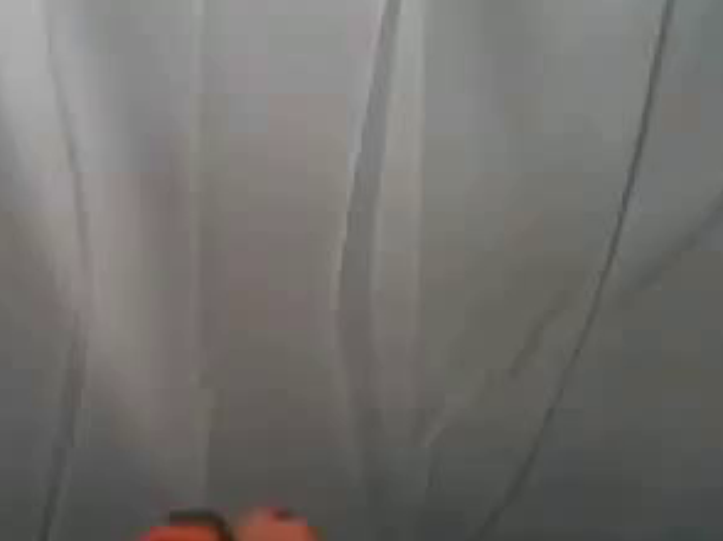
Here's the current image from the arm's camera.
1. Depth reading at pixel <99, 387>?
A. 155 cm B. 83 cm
B
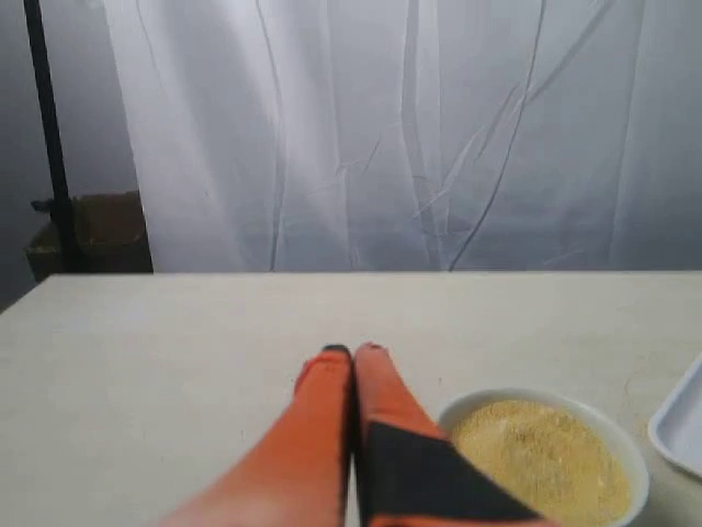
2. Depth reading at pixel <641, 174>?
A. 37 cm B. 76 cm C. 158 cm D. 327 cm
B
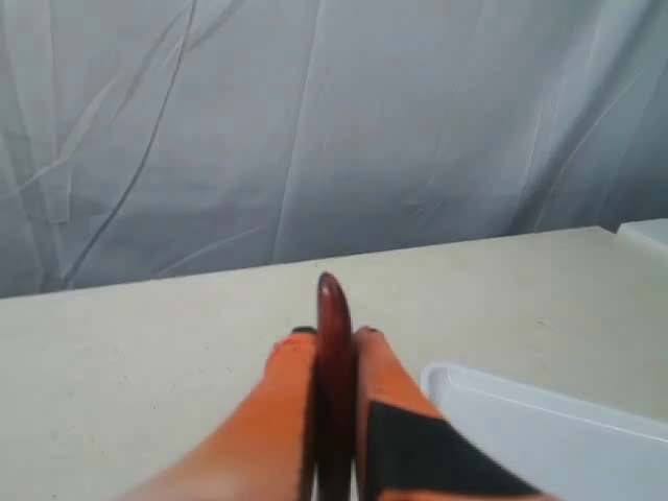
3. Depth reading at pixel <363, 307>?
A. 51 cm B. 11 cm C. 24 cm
A
